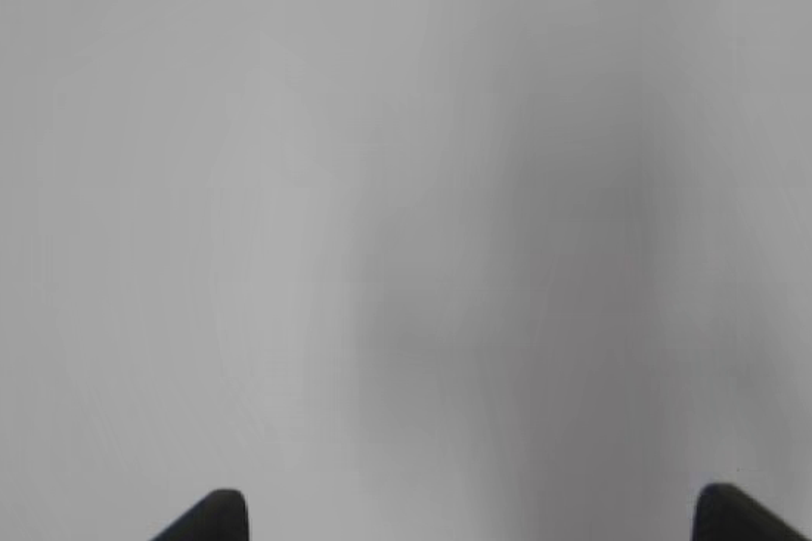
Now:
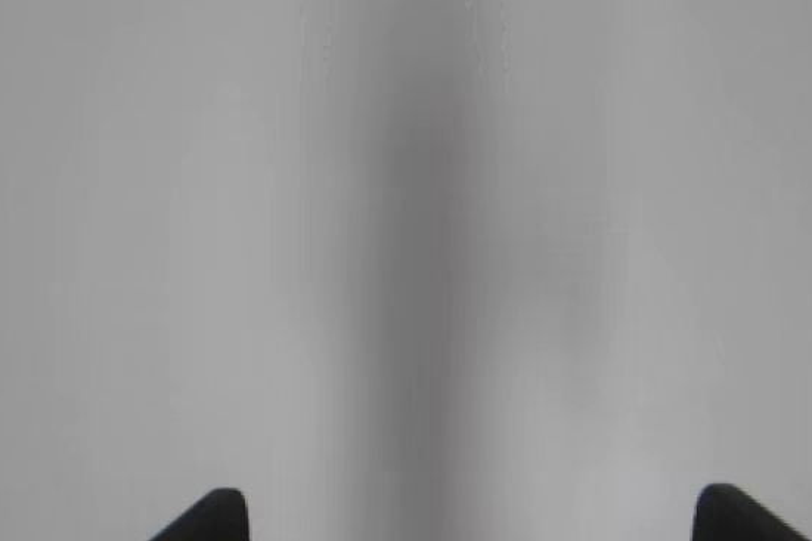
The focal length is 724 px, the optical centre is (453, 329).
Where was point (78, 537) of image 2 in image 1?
out of view
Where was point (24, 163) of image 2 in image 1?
out of view
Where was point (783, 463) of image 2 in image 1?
out of view
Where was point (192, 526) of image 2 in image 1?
on the gripper
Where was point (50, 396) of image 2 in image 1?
out of view
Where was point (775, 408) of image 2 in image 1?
out of view
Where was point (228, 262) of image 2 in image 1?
out of view
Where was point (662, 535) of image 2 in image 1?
out of view
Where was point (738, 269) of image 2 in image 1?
out of view
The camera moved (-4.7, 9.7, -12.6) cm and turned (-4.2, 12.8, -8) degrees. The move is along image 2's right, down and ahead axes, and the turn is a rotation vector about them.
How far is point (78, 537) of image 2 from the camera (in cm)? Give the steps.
In image 1: out of view, so can't triangulate
Depth ≈ 35.0 cm
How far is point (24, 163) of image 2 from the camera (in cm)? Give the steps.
In image 1: out of view, so can't triangulate
Depth ≈ 35.5 cm
